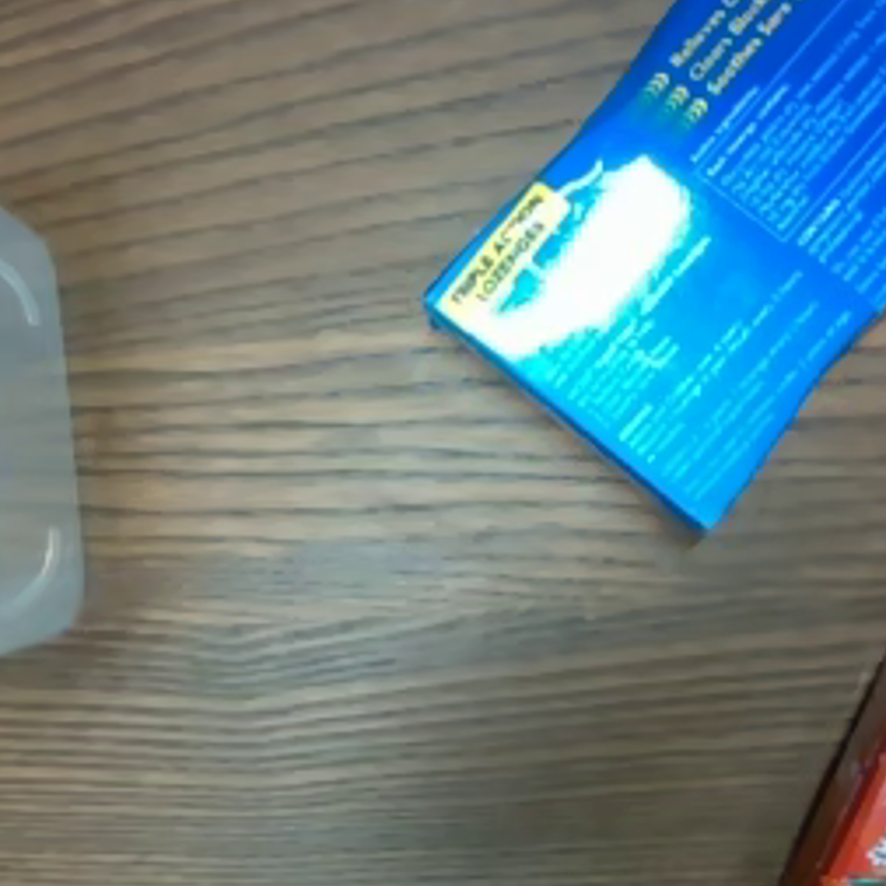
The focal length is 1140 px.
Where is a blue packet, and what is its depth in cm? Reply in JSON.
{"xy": [810, 138], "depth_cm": 23.5}
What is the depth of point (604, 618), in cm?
27.7
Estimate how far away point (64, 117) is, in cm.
30.1
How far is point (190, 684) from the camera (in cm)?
29.9
